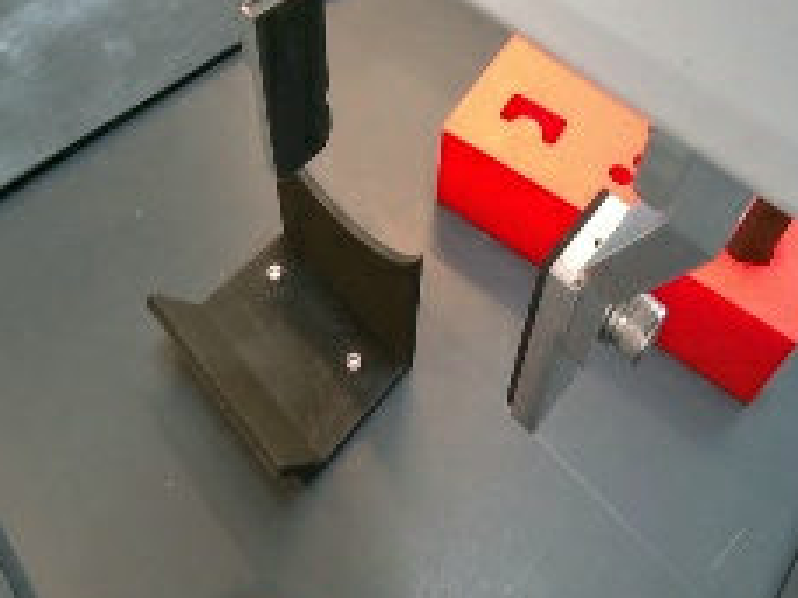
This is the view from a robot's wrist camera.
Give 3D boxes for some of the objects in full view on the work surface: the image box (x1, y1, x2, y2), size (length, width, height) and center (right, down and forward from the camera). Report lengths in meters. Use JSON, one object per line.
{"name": "black plastic holder", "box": [147, 175, 424, 476], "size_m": [0.117, 0.105, 0.061], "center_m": [-0.068, 0.019, 0.316]}

